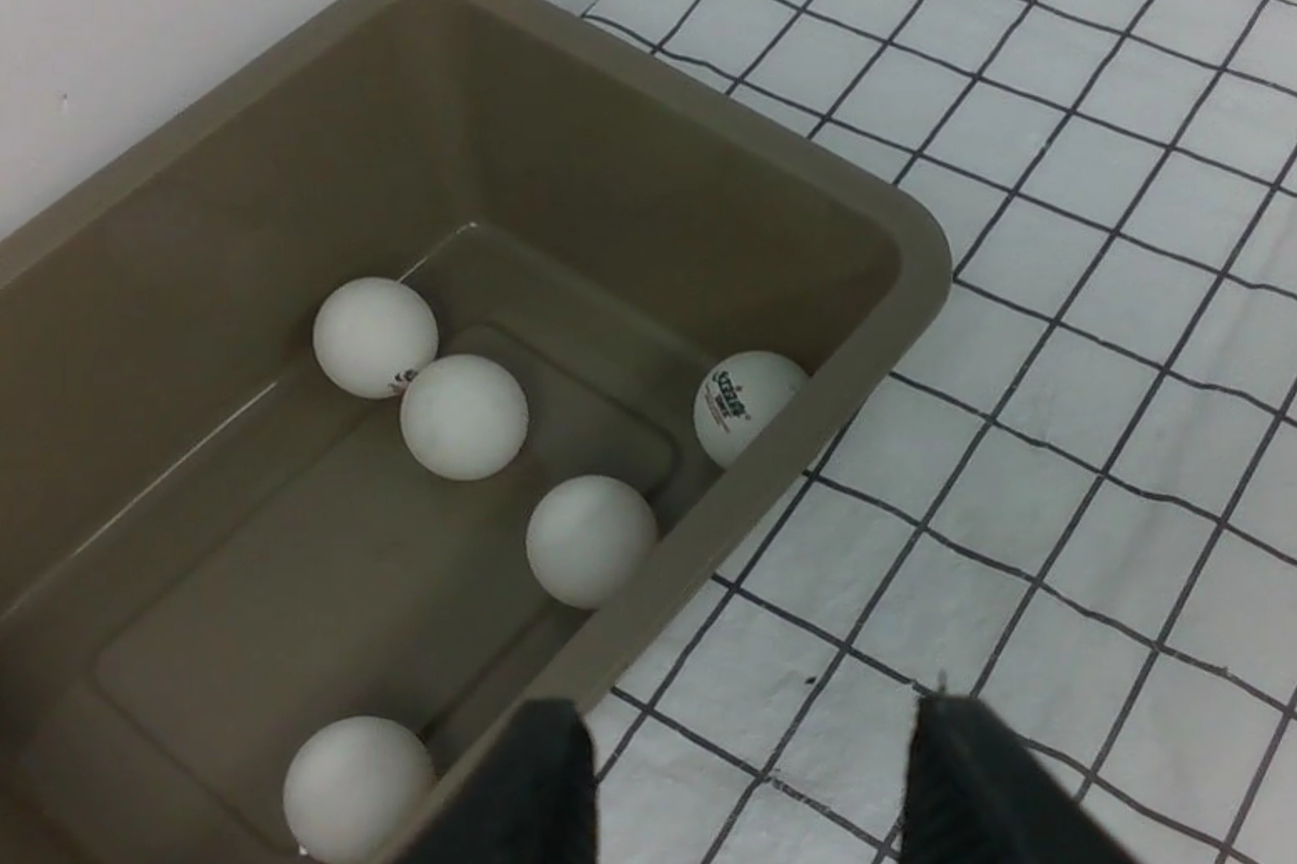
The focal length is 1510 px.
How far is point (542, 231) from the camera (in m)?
0.542
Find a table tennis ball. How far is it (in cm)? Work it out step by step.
Location: (363, 767)
Edge pixels: (299, 844), (403, 729)
Size in the image = sqrt((403 - 299)^2 + (844 - 729)^2) = 155 px
Actual size ≈ 4.1 cm
Depth = focal length * actual size / size in the image = 1510 * 4.1 / 155 = 39.9 cm
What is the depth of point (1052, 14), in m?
0.610
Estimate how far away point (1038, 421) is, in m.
0.498
